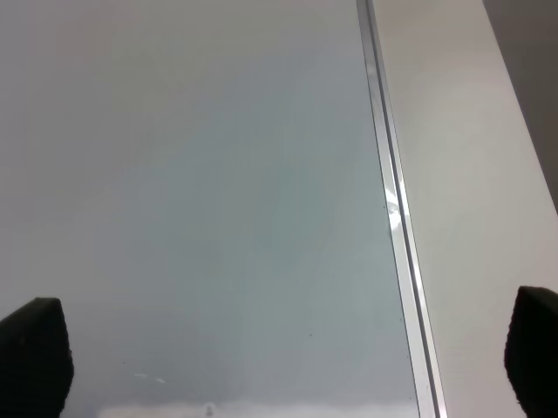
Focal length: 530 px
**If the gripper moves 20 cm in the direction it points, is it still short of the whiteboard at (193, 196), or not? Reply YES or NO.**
YES

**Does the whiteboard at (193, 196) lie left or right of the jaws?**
left

